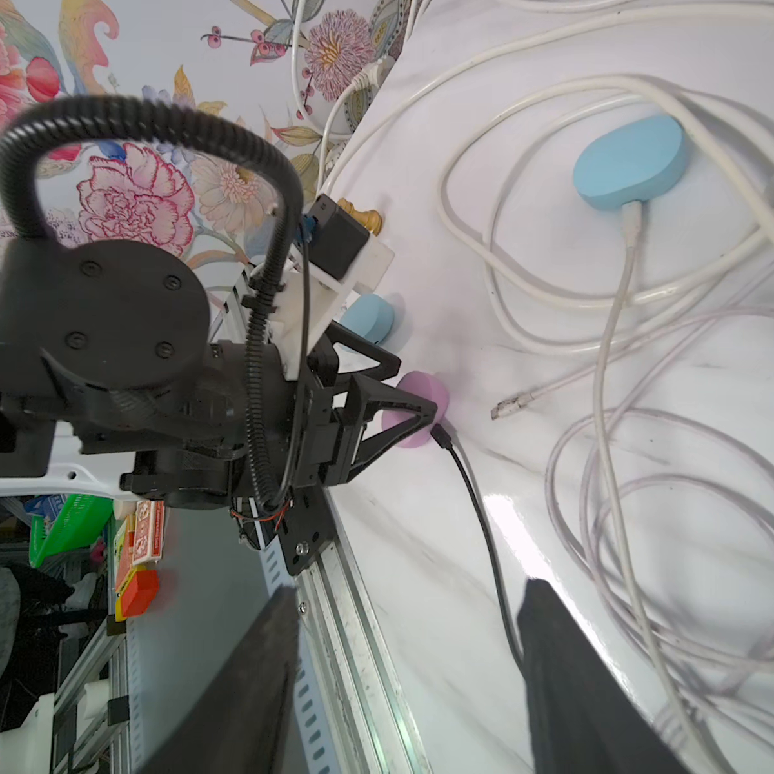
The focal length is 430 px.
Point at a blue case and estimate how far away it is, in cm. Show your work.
Location: (631, 160)
Edge pixels: (618, 128), (644, 201)
Size in pixels = sqrt((644 - 618)^2 + (201 - 128)^2) = 77 px
Actual size ≈ 4.7 cm
Distance = focal length * actual size / size in pixels = 430 * 4.7 / 77 = 26.2 cm
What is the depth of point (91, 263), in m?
0.15
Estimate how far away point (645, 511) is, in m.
0.23
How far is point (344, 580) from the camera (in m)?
0.38
